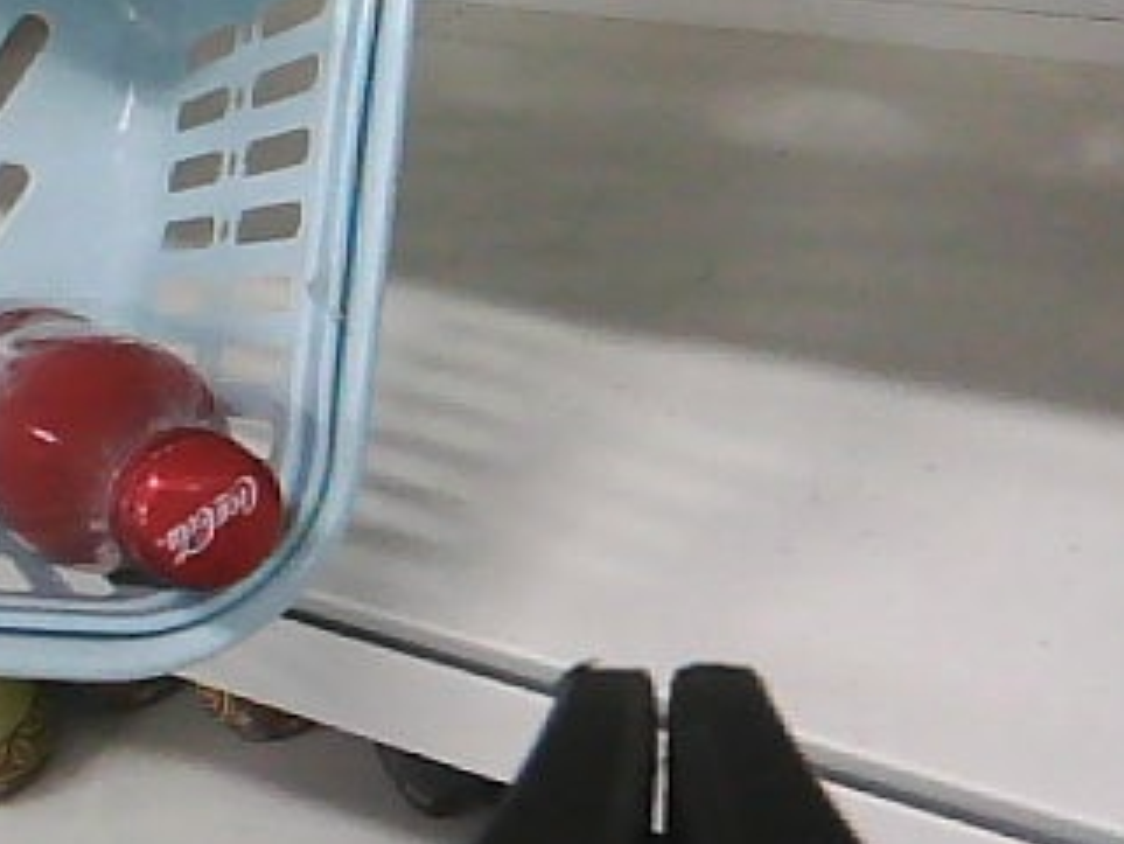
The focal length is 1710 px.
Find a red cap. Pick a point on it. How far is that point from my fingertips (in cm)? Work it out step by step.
Where the fingertips would meet: pixel (664, 790), depth ≈ 12.0 cm
Red cap: pixel (197, 513), depth ≈ 32.4 cm
Forward = object depth - fingertip depth = 32.4 - 12.0 = 20.4 cm
Right of the fingertips ≈ -8.8 cm
Down from the fingertips ≈ -0.2 cm
Straight-line distance = sqrt(forward^2 + right^2 + down^2) = sqrt(20.4^2 + (-8.8)^2 + (-0.2)^2) = 22.2 cm
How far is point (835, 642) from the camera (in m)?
0.421
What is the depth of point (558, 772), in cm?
9.8
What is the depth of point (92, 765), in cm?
81.9
